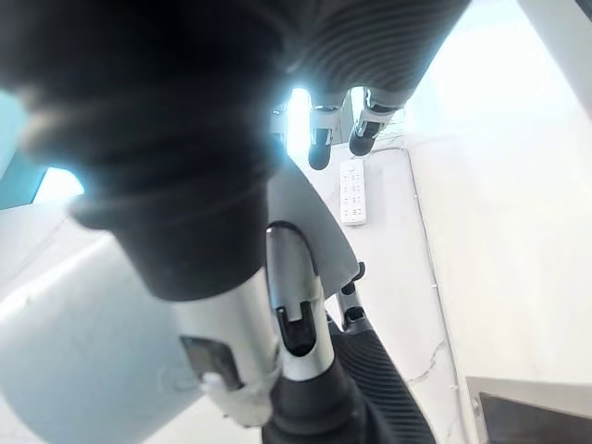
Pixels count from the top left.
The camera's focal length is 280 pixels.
The spot at pixel (132,308) and the spot at pixel (378,30): which one is nearer to the camera?
The spot at pixel (378,30).

Can you tell me whether the spot at pixel (384,211) or the spot at pixel (559,140) is closer to the camera?
The spot at pixel (559,140) is closest.

From the viewpoint of this shot, is the spot at pixel (566,149) under 20 inches away? Yes or no?
yes

If I drew a straight line from the spot at pixel (132,308) to the spot at pixel (559,140), how long would it be, in inches? Round it.
Around 13 inches, point to point.

